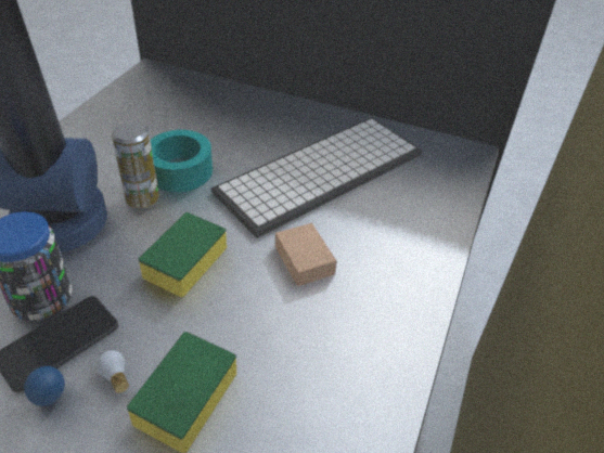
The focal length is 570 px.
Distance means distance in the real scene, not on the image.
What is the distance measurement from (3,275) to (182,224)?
24.2 cm

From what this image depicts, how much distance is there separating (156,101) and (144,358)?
1.954 feet

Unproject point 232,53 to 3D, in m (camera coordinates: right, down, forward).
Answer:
(-0.142, -0.354, 1.145)

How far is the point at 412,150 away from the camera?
101.1cm

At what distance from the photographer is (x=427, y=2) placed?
0.930 m

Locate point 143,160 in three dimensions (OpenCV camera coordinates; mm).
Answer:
(-234, -97, 829)

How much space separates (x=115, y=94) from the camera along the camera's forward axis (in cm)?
113.0

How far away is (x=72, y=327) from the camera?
716mm

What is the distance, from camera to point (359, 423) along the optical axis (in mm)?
655

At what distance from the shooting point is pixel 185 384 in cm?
63.4

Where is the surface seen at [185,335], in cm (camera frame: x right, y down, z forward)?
(-13.8, 12.9, 68.0)

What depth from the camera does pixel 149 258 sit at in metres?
0.763

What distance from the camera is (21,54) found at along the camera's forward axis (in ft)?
2.052

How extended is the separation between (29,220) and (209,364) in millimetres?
282

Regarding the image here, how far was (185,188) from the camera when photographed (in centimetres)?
92.1
